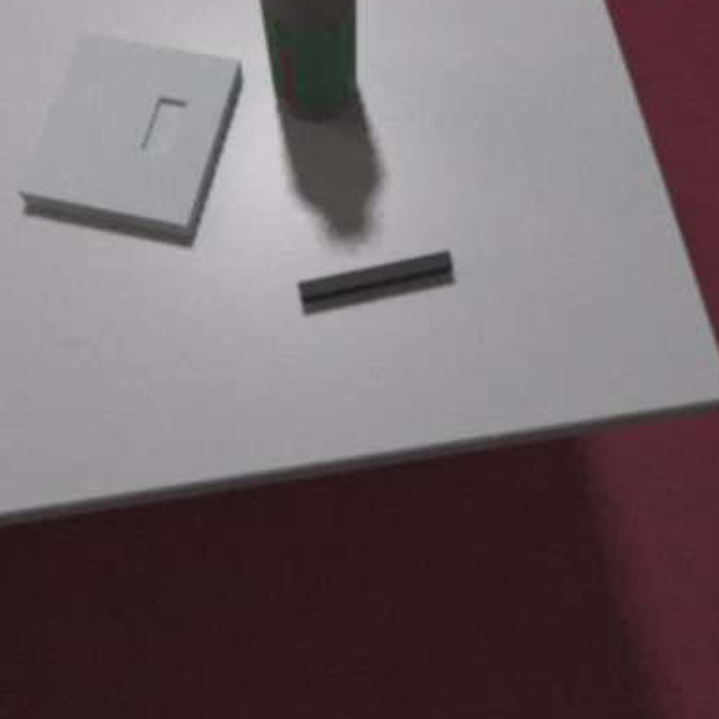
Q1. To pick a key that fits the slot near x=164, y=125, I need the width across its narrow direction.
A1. 1.9 centimetres

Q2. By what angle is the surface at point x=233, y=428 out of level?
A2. 0°

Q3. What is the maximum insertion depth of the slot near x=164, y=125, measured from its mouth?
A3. 0.4 centimetres

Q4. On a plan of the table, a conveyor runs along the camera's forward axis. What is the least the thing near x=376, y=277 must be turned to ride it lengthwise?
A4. 77°

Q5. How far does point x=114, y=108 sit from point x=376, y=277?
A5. 20.1 centimetres

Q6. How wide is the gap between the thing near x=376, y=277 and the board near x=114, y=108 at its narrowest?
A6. 7.5 centimetres

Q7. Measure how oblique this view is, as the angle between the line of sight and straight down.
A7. 17°

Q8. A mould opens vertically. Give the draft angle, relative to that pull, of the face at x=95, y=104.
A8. 90°

